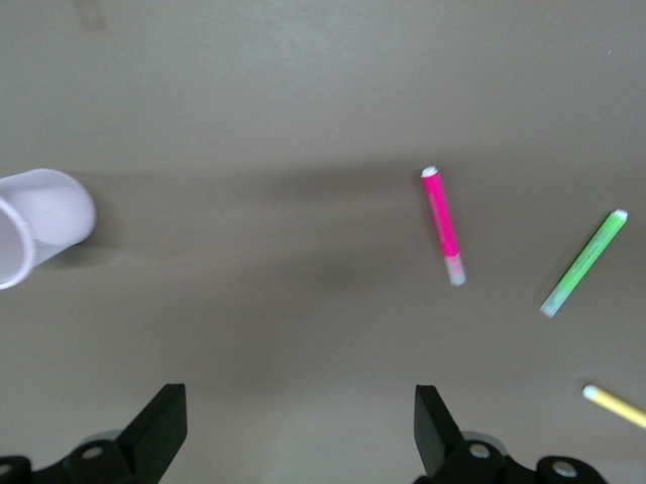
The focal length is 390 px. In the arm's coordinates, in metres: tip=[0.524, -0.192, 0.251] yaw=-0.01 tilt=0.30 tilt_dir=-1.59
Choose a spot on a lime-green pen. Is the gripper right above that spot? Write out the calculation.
Lime-green pen: at (583, 262)
Spot straight below the gripper: (315, 211)
Gap right in the picture ≈ 0.290 m
Gap up in the picture ≈ -0.063 m
Picture right, in the arm's axes = (cos(yaw), sin(yaw)) = (cos(-0.01), sin(-0.01)) = (1.000, -0.010)
Picture up, in the arm's axes = (-sin(yaw), cos(yaw)) = (0.010, 1.000)
Move = gap right × picture right + gap up × picture up = 0.290 × (1.000, -0.010) + (-0.063) × (0.010, 1.000) = (0.289, -0.066) m
New position = tip + move = (0.524, -0.192) + (0.289, -0.066) = (0.813, -0.258) m
Distance to move = √(0.289² + (-0.066)²) = 0.296 m
Lined up (within 0.02 m)? 0.296 ≥ 0.02, so no
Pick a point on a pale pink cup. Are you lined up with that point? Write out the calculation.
Pale pink cup: at (41, 221)
Spot straight below the gripper: (315, 211)
Gap right in the picture ≈ -0.231 m
Gap up in the picture ≈ 0.019 m (measured in the arm's xy plane; from this camera angle, the point appears below the landing spot)
Picture right, in the arm's axes = (cos(yaw), sin(yaw)) = (cos(-0.01), sin(-0.01)) = (1.000, -0.010)
Picture up, in the arm's axes = (-sin(yaw), cos(yaw)) = (0.010, 1.000)
Move = gap right × picture right + gap up × picture up = -0.231 × (1.000, -0.010) + 0.019 × (0.010, 1.000) = (-0.231, 0.021) m
New position = tip + move = (0.524, -0.192) + (-0.231, 0.021) = (0.293, -0.171) m
Distance to move = √((-0.231)² + 0.021²) = 0.232 m
Lined up (within 0.02 m)? 0.232 ≥ 0.02, so no
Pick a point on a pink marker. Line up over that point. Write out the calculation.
Pink marker: at (442, 223)
Spot straight below the gripper: (315, 211)
Gap right in the picture ≈ 0.130 m
Gap up in the picture ≈ -0.014 m
Picture right, in the arm's axes = (cos(yaw), sin(yaw)) = (cos(-0.01), sin(-0.01)) = (1.000, -0.010)
Picture up, in the arm's axes = (-sin(yaw), cos(yaw)) = (0.010, 1.000)
Move = gap right × picture right + gap up × picture up = 0.130 × (1.000, -0.010) + (-0.014) × (0.010, 1.000) = (0.130, -0.015) m
New position = tip + move = (0.524, -0.192) + (0.130, -0.015) = (0.654, -0.207) m
Distance to move = √(0.130² + (-0.015)²) = 0.131 m
Lined up already (within 0.02 m)? 0.131 ≥ 0.02, so no
